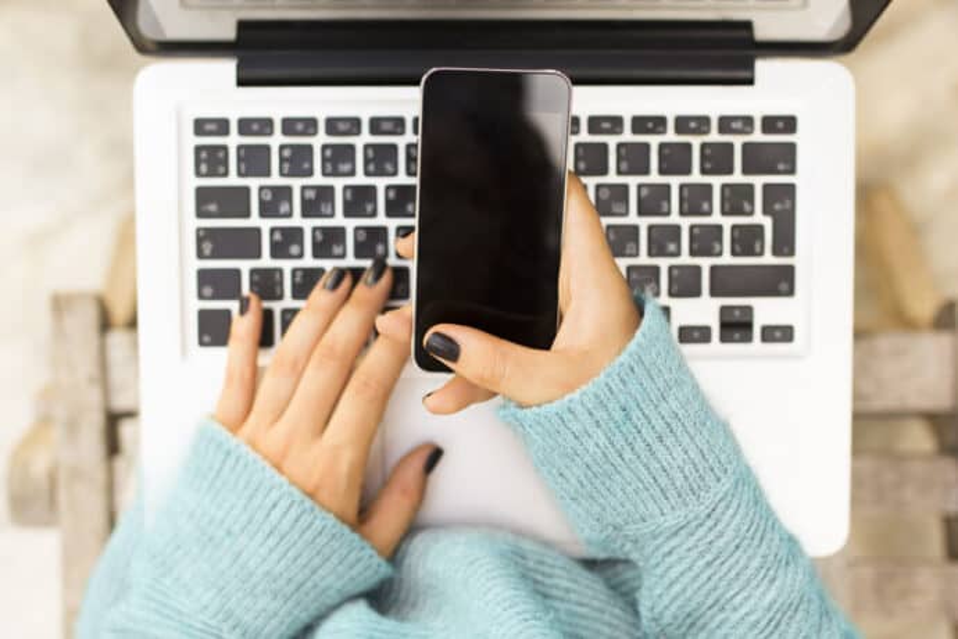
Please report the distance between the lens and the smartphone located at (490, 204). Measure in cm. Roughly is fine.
46 cm
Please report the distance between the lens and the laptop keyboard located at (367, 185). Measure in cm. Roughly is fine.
50 cm
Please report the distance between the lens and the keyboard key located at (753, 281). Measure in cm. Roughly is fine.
50 cm
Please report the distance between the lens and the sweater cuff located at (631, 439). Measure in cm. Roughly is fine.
46 cm
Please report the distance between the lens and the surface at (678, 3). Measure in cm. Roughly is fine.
49 cm
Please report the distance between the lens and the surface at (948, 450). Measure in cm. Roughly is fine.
61 cm
